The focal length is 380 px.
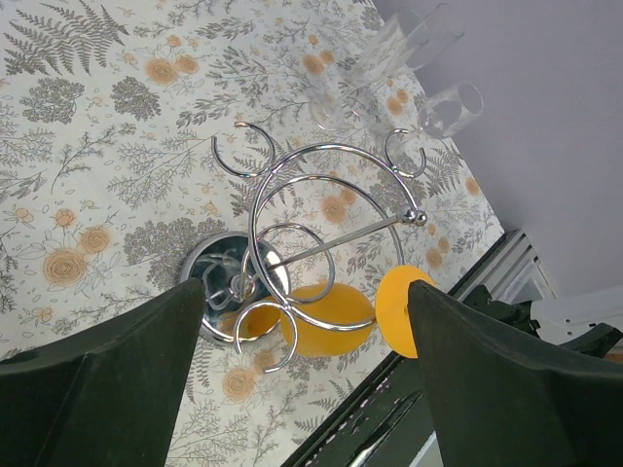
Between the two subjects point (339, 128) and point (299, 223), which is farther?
point (339, 128)

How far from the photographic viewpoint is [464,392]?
9.6cm

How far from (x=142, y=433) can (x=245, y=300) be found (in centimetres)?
38.6

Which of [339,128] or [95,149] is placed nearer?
[95,149]

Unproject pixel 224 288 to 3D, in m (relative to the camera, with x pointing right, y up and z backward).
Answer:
(-0.111, -0.061, -0.468)

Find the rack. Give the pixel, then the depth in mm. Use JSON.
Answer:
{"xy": [210, 262], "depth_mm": 467}

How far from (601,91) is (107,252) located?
2.600 feet

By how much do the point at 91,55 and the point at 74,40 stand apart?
2.5cm

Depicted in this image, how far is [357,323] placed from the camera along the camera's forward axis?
28.8cm

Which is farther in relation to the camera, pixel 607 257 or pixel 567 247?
pixel 567 247

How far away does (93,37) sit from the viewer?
19.02 inches

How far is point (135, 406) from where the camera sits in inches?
3.62

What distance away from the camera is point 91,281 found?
0.416m

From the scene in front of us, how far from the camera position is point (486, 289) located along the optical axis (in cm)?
72.7

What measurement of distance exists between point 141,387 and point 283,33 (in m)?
0.674

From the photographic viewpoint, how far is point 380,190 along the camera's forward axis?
0.663m

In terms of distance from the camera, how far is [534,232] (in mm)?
832

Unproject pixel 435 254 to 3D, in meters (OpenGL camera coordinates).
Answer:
(0.223, -0.029, -0.693)
